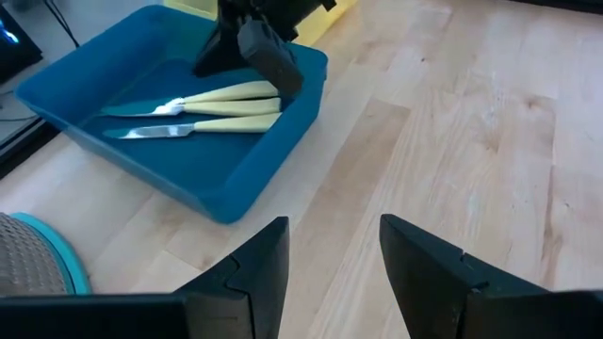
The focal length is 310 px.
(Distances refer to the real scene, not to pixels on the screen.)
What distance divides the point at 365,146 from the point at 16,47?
2.475 m

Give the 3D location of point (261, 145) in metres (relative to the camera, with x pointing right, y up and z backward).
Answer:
(-0.033, 0.022, -0.239)

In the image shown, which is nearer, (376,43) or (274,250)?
(274,250)

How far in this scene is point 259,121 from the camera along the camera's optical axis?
0.311m

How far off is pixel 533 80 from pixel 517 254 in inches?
9.01

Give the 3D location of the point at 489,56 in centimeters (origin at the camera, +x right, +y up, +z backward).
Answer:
(23.3, 14.6, -38.0)

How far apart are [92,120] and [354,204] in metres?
0.317

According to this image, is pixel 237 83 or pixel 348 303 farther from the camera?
pixel 237 83

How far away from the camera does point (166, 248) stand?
260mm

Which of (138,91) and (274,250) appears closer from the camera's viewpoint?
(274,250)

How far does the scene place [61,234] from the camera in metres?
0.273

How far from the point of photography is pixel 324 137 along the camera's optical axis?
318 mm

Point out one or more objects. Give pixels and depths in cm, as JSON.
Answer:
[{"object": "blue tray", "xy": [236, 189], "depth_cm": 24.2}, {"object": "top knife", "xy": [259, 90], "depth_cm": 33.1}]

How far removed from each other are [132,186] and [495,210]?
0.337 metres

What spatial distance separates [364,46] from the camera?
404 mm

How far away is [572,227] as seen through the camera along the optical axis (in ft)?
0.817

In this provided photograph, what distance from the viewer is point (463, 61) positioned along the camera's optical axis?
1.237 feet

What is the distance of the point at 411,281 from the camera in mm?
82
